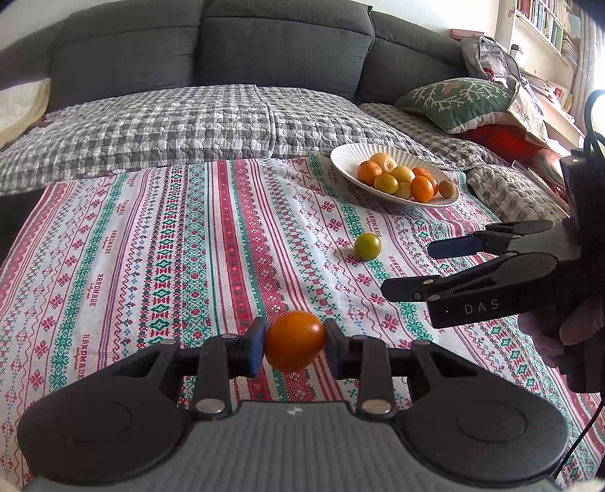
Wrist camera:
With the patterned cloth at <120, 263> as the goal, is the required motion of the green cushion at <461, 105> to the left or to the right in the image?
left
Compared with the green cushion at <461, 105>, is the orange fruit at <368, 171> further right or left in the photo?
left
To place the orange tomato at <295, 339> at the orange fruit at <368, 171>, would a person move it down or up in the picture?
up
From where the camera sits, is the orange fruit at <368, 171> closer or farther than the patterned cloth at <120, 263>?
farther
To move the orange tomato at <295, 339> onto the spot where the patterned cloth at <120, 263> is, which way and how far in camera left/right, up/down and forward/back? Answer in m. No need to be exact.
0.17 metres left, 0.03 metres up, 0.11 metres forward
The orange tomato at <295, 339> stays put while the green cushion at <461, 105> is moved to it. Is that move closer to the camera or farther from the camera?
closer
